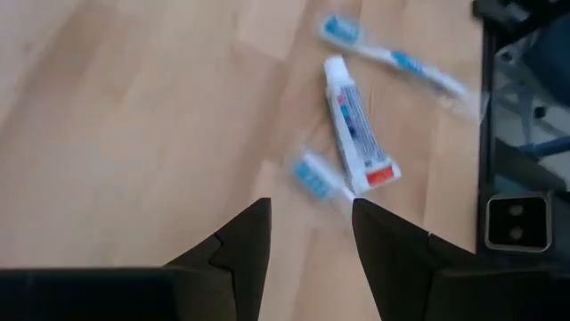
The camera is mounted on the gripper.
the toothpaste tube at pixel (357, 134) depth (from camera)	8.6in
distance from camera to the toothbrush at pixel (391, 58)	10.2in
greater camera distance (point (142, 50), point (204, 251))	Point (142, 50)
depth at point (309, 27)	9.5in
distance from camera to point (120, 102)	6.9in
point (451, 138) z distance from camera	10.7in
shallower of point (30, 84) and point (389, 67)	Point (30, 84)
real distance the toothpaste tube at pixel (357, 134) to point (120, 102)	6.3in
